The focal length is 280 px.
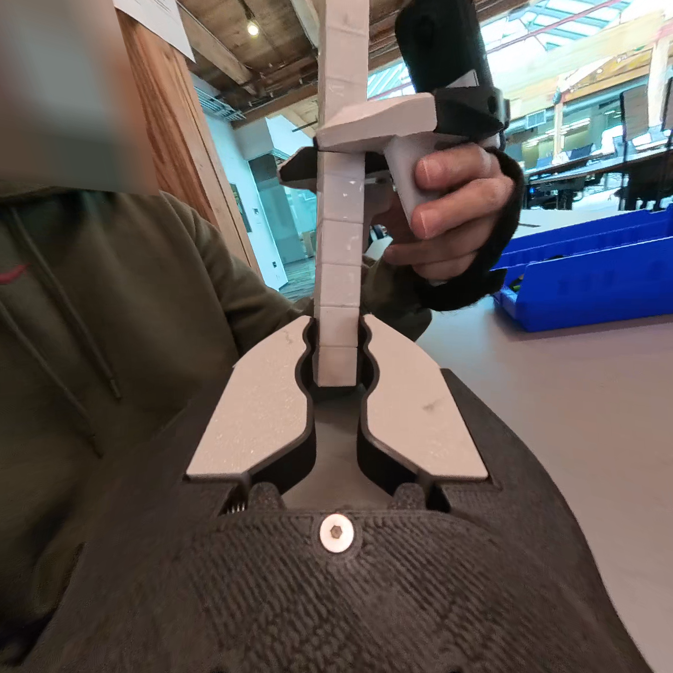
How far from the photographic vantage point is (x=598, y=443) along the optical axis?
22.8cm

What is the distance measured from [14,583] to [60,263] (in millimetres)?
245

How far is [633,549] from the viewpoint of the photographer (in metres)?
0.164

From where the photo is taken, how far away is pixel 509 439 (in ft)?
0.234

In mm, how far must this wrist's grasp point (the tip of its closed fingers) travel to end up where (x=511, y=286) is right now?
525

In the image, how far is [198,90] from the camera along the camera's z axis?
12.351ft

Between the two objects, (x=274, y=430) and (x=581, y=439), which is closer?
(x=274, y=430)

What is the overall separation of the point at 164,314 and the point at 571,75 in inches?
279.12

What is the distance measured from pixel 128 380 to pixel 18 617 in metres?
0.172

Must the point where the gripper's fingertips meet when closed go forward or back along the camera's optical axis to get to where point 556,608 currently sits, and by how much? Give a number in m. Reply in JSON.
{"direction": "back", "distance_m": 0.103}

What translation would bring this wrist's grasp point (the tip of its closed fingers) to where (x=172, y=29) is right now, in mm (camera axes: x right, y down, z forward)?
(-449, -833, 630)

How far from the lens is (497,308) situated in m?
0.513

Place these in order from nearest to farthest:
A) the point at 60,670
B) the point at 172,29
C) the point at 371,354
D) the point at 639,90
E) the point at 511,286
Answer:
1. the point at 60,670
2. the point at 371,354
3. the point at 511,286
4. the point at 172,29
5. the point at 639,90

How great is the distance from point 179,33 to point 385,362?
120.9 centimetres

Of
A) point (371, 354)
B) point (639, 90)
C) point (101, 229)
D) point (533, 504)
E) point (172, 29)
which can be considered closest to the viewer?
point (533, 504)

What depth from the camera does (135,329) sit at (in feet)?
0.938

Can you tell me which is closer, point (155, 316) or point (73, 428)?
point (73, 428)

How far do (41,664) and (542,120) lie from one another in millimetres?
7116

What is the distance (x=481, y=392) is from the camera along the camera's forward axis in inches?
12.59

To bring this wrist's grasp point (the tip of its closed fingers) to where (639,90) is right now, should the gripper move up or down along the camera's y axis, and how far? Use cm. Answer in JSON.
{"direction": "up", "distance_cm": 169.7}

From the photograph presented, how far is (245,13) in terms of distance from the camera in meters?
3.360

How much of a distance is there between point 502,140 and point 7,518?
423mm

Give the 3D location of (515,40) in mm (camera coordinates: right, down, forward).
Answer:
(2816, -4643, 4434)

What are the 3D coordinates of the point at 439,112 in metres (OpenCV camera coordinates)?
(0.046, -0.100, 0.125)

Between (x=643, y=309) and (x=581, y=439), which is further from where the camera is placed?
(x=643, y=309)

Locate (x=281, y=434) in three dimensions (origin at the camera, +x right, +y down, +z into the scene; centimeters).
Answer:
(-1.4, 2.5, 7.2)

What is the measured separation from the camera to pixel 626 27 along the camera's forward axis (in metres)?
4.055
